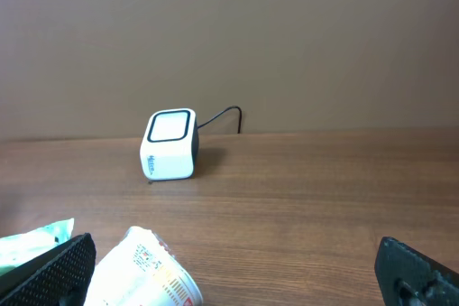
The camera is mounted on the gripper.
Prompt: The gripper must shift which way to line up with the white barcode scanner, left or right?
A: right
B: left
Response: B: left

Prompt: The white barcode scanner: how far in front of the fingers, along the direction the hand points?
A: 72.6 centimeters
B: 102.4 centimeters
C: 36.4 centimeters
D: 51.4 centimeters
Response: C: 36.4 centimeters

